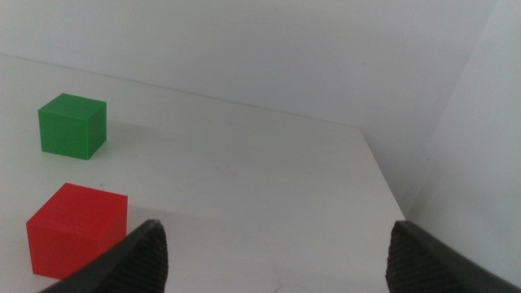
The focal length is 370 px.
Compared with the jaws, is the green cube seen at x=72, y=124 on the left or the right?
left
To get my fingers lined up with the red cube seen at x=77, y=226, which way and how far do I move sideways?
left 137 mm
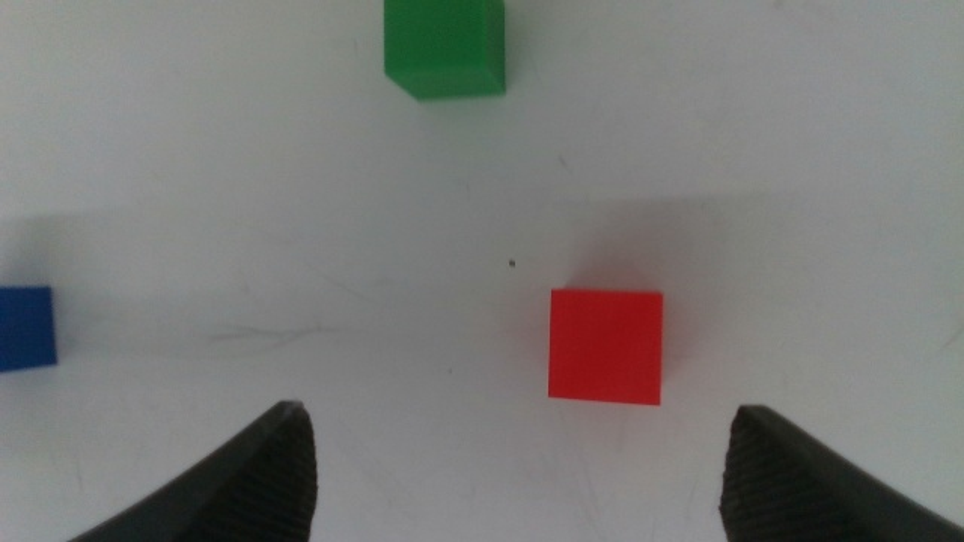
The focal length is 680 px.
Compared with the jaws, is the red cube on the left or the right?
right
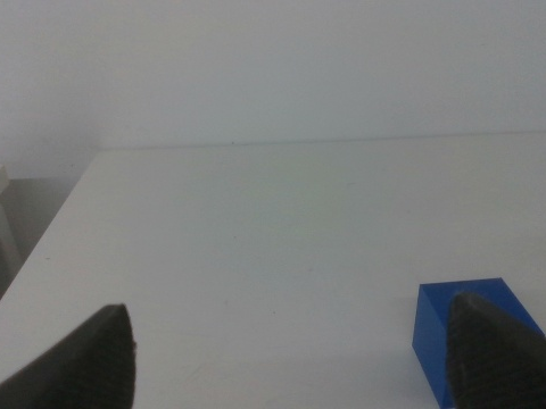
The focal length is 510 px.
Compared with the jaws, is the blue cube seen at x=433, y=334 on the left or the right?
right
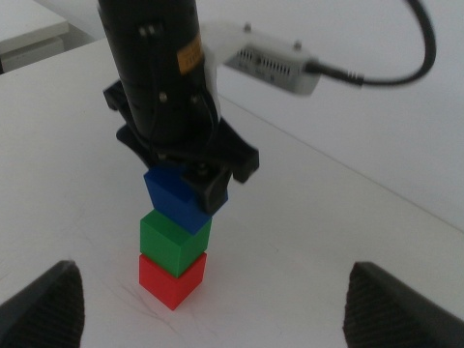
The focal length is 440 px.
Compared with the jaws, is the blue cube seen at x=177, y=197 on the left or the right?
left
